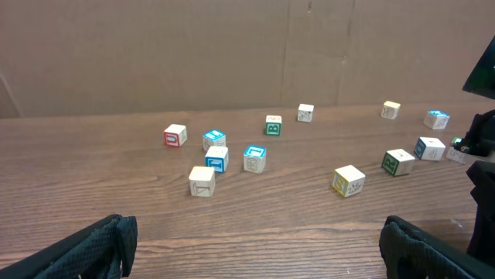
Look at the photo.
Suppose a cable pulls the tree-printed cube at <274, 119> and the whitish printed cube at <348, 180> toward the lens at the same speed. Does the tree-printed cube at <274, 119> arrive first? no
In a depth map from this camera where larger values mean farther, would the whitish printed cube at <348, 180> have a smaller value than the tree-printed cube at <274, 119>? yes
